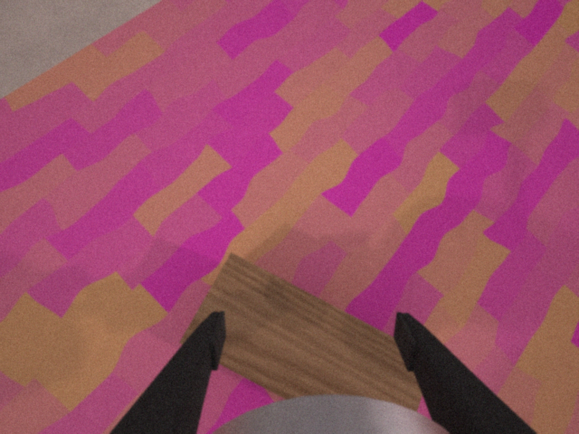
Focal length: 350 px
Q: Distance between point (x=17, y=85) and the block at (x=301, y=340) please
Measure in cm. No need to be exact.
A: 124 cm
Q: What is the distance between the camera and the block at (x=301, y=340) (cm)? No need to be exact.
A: 19 cm
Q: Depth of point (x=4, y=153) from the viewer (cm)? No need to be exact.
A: 25 cm
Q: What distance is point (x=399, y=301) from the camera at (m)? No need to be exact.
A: 0.26 m
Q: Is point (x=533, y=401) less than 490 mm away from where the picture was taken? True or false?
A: true
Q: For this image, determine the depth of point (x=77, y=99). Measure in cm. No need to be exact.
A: 27 cm
